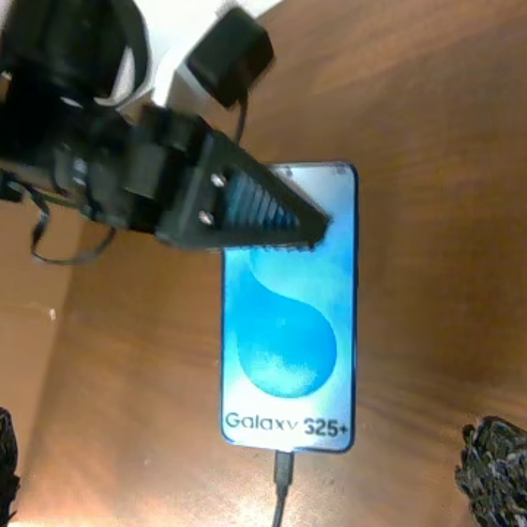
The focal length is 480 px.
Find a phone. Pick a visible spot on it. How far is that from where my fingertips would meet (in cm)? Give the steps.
Where the fingertips would meet: at (246, 436), depth ~ 9.5 cm
Phone: at (289, 286), depth ~ 26.0 cm
Ahead = object depth - fingertip depth = 26.0 - 9.5 = 16.5 cm
Right of the fingertips ~ 2.3 cm
Down from the fingertips ~ -2.1 cm
Distance = sqrt(ahead**2 + right**2 + down**2) = sqrt(16.5**2 + 2.3**2 + (-2.1)**2) = 16.8 cm
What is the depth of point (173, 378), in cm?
53.7
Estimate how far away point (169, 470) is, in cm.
49.8
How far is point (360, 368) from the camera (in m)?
0.336
